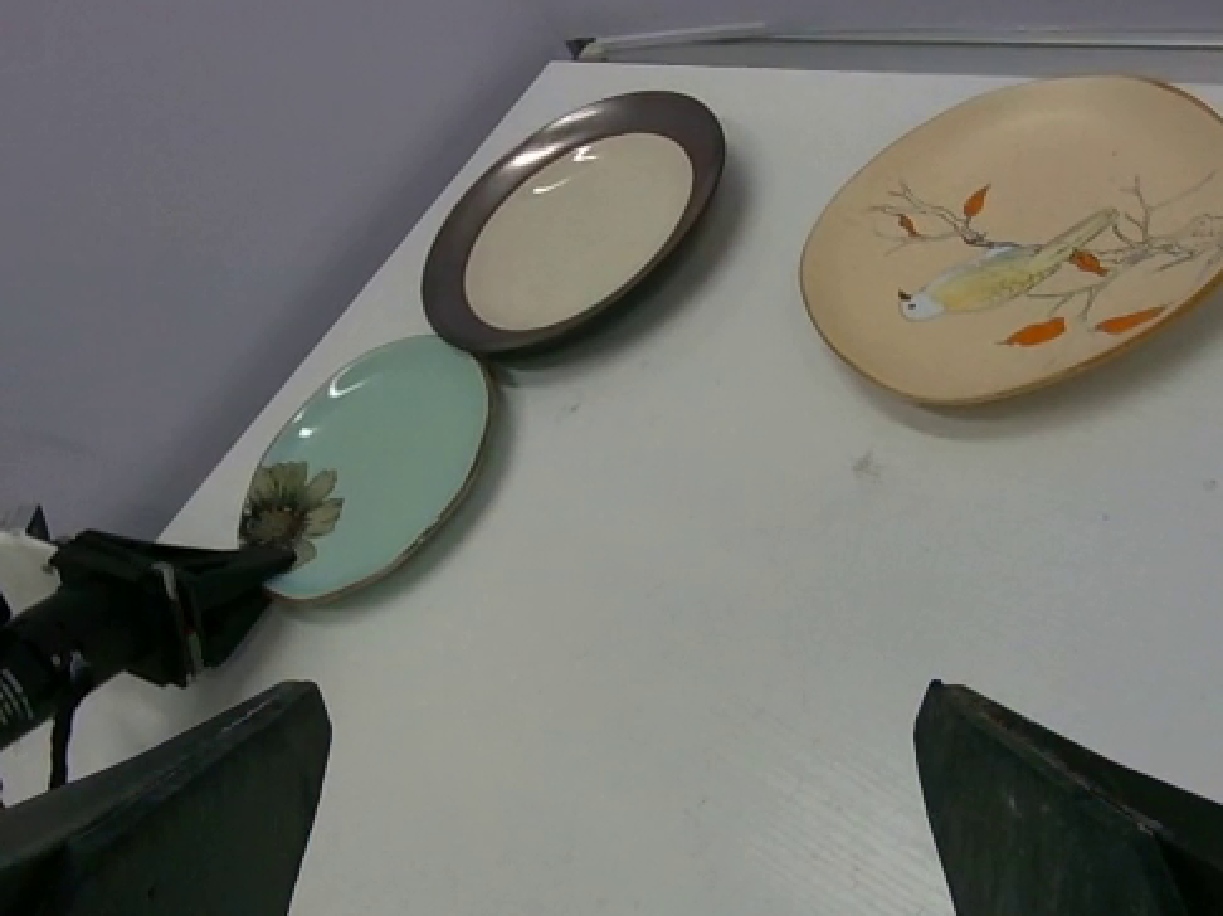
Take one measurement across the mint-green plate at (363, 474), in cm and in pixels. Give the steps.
Actual size ≈ 16.6 cm
Edges: (293, 544), (478, 359)
Apparent size = √((478 - 293)² + (544 - 359)²) = 262 px
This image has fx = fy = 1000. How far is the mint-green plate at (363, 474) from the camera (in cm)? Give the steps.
Depth = focal length · actual size / apparent size = 1000 · 16.6 / 262 = 63.4 cm
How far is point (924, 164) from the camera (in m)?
0.521
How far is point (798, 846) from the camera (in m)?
0.384
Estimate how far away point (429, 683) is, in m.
0.521
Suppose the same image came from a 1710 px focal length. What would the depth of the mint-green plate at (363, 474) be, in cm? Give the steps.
Depth = focal length · actual size / apparent size = 1710 · 16.6 / 262 = 108.3 cm
